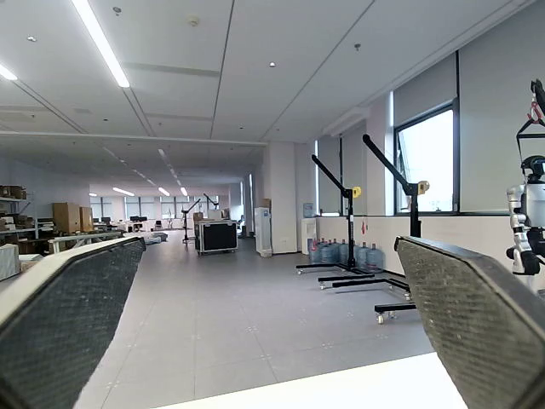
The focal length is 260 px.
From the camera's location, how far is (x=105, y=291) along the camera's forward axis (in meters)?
0.08

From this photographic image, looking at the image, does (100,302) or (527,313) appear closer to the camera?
(527,313)

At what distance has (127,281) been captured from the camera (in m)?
0.09

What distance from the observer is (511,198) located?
68.65 inches

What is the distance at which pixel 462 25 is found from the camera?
2.50 m

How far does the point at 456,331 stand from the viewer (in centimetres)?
6.8

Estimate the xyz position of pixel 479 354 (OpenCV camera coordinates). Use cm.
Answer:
(4.8, 3.1, 6.0)

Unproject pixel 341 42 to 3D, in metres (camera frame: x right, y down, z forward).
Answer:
(0.736, -1.918, 2.743)

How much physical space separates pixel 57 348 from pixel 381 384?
19.96 inches

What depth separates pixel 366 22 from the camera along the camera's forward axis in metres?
2.49

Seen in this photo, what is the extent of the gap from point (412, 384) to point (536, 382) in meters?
0.50

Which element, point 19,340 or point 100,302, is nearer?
point 19,340

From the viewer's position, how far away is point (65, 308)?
0.06 m

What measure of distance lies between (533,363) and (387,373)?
20.22 inches

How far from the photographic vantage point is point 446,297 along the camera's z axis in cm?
7.0

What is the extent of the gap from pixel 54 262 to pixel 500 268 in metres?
0.11

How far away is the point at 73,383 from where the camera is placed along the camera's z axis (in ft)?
0.22

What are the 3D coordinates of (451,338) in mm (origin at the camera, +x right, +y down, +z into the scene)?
(48, 31, 70)

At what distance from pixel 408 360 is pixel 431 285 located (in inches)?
21.31

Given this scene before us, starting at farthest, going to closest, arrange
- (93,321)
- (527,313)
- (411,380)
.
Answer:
(411,380), (93,321), (527,313)

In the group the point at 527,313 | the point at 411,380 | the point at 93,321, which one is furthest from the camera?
the point at 411,380

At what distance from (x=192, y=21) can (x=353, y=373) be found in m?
3.07

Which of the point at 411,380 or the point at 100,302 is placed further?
the point at 411,380
